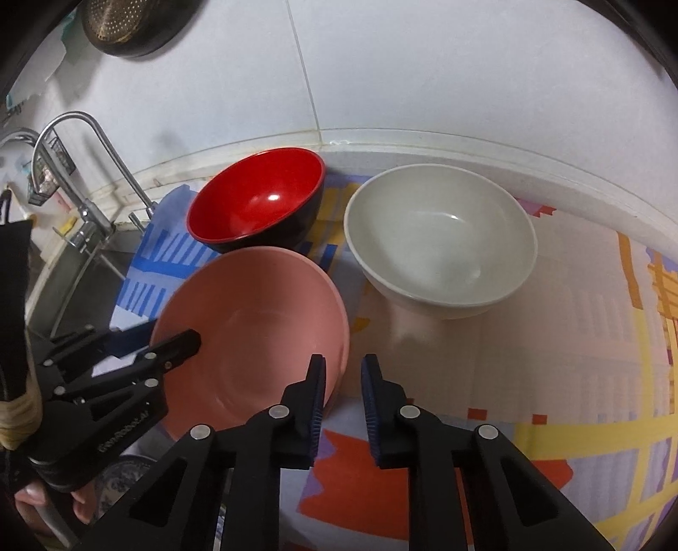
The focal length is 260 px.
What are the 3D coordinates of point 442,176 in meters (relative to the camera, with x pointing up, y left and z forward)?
(0.091, -0.078, 0.180)

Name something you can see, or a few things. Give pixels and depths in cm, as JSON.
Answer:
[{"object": "white bowl", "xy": [441, 237], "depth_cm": 19.7}]

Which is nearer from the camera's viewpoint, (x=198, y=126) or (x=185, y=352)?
(x=185, y=352)

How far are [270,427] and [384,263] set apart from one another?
5.71 inches

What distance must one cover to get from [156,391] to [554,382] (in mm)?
234

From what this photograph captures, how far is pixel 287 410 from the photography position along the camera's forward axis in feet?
0.248

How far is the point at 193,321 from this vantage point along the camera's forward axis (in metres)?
0.155

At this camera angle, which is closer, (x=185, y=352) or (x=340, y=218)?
(x=185, y=352)

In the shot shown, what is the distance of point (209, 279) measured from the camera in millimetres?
158

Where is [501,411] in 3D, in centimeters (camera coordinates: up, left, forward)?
(-7.5, -9.9, 12.9)

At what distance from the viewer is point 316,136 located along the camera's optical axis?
0.237 metres

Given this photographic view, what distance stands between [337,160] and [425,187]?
104 millimetres

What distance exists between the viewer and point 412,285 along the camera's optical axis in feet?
0.609

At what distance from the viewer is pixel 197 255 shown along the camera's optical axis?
0.245 metres

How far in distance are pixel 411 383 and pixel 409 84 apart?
9.24 inches

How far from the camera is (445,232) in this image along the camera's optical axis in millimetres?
195

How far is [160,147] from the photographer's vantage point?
10.81 inches

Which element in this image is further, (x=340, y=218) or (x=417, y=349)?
(x=340, y=218)
